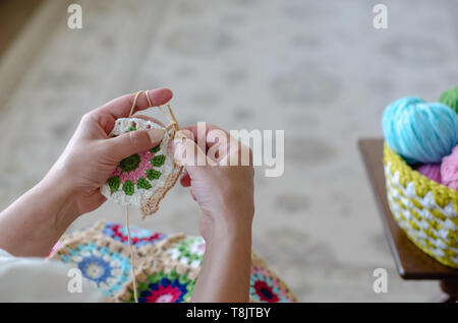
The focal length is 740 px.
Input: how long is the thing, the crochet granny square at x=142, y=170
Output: 4.2in.
